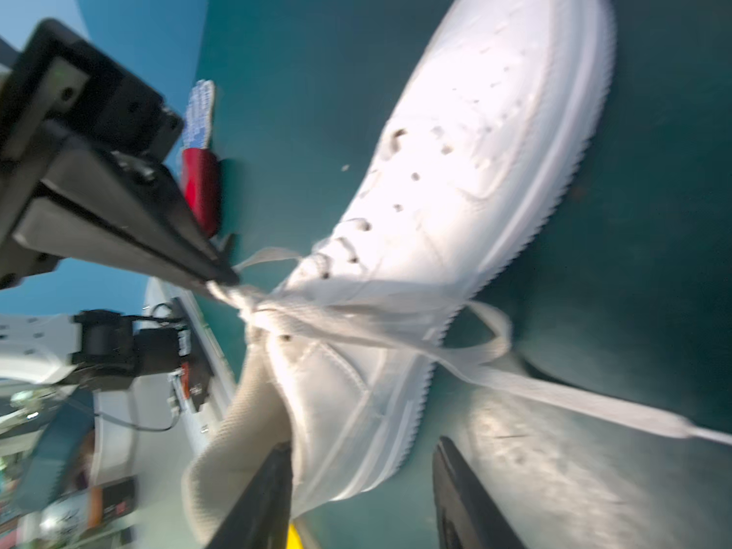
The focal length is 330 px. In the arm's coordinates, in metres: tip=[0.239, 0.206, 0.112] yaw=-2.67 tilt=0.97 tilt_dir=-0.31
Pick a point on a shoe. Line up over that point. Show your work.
Shoe: at (488, 131)
Spot straight below the gripper: (500, 396)
Error right in the picture ≈ 0.028 m, ignoring height (the point only appears left of the landing spot because of the viewpoint)
Error up in the picture ≈ 0.098 m
Picture right, in the arm's axes = (cos(yaw), sin(yaw)) = (cos(-2.67), sin(-2.67)) = (-0.891, -0.454)
Picture up, in the arm's axes = (-sin(yaw), cos(yaw)) = (0.454, -0.891)
Move = error right * picture right + error up * picture up = 0.028 * (-0.891, -0.454) + 0.098 * (0.454, -0.891) = (0.020, -0.100) m
Goal = tip + move = (0.239, 0.206) + (0.020, -0.100) = (0.259, 0.106) m
Distance to move = sqrt(0.020^2 + (-0.100)^2) = 0.102 m
Lined up before moving (within 0.02 m)? 0.102 >= 0.02, so no
